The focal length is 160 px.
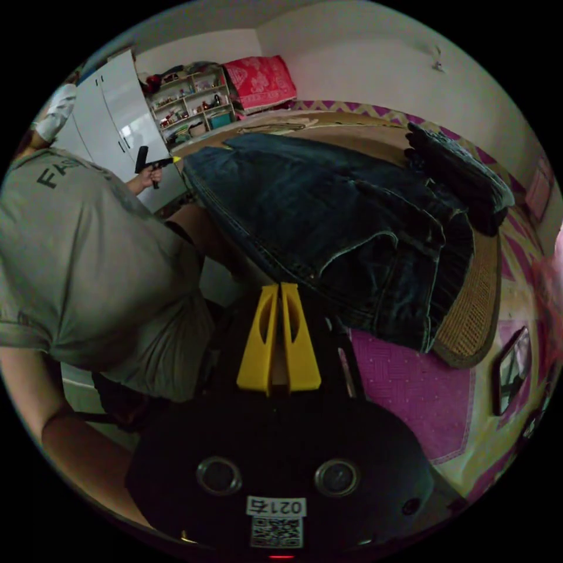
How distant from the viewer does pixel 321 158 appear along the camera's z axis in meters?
0.447

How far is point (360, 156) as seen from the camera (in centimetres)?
43.0

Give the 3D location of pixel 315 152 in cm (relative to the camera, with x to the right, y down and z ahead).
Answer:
(12.3, -48.0, 48.2)

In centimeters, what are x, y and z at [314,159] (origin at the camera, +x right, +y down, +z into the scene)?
(10.5, -41.1, 44.7)

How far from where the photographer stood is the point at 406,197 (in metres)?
0.285

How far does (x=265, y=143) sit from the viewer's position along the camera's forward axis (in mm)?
610

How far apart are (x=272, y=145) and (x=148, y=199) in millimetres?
2434

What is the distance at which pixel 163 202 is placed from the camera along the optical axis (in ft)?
6.716

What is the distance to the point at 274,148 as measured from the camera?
1.827 feet

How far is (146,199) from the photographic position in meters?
1.811

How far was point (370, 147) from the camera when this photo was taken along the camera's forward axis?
523 mm

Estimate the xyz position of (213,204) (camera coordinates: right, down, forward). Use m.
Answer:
(-0.198, -0.234, 0.427)

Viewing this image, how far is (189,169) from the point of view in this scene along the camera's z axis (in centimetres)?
64.3
